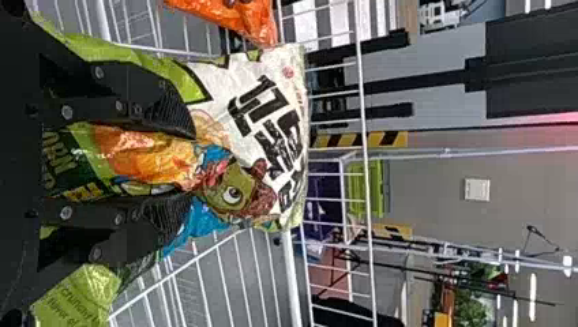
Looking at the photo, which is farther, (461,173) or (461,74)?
(461,173)

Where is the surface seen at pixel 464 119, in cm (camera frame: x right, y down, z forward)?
(100.7, -24.8, 168.7)

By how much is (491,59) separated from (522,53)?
83mm

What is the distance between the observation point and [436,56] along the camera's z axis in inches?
65.97

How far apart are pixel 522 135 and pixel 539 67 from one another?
0.865m

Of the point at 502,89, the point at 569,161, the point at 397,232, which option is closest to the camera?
the point at 502,89

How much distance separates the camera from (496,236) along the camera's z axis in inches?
67.30

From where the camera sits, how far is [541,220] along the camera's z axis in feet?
5.193

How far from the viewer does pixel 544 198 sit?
1.556 meters

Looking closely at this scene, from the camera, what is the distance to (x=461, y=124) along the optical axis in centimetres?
170.2

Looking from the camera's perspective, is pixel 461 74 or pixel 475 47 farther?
pixel 475 47

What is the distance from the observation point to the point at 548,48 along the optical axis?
91.0 centimetres

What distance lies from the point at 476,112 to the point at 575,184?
0.584 meters

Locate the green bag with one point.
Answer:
[273,87]

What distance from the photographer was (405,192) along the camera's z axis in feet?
6.367

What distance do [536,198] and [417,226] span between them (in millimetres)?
650

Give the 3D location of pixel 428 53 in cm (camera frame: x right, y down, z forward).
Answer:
(80.6, -62.8, 169.5)

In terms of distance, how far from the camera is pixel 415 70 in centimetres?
174.5
